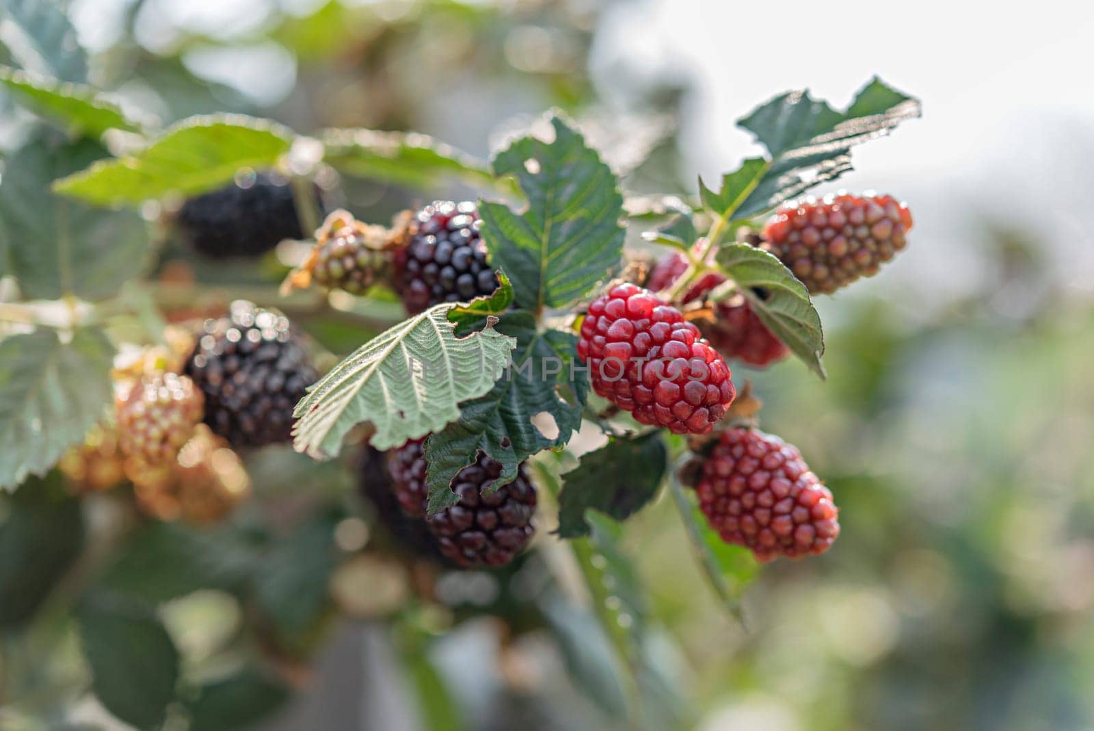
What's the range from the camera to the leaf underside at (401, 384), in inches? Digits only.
6.3
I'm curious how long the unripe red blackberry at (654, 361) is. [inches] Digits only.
0.9
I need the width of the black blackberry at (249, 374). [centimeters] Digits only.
2.0
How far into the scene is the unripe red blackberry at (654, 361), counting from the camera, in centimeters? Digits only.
16.9
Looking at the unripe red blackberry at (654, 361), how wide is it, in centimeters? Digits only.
1.5
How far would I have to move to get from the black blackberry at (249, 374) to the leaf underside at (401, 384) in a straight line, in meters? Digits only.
0.052
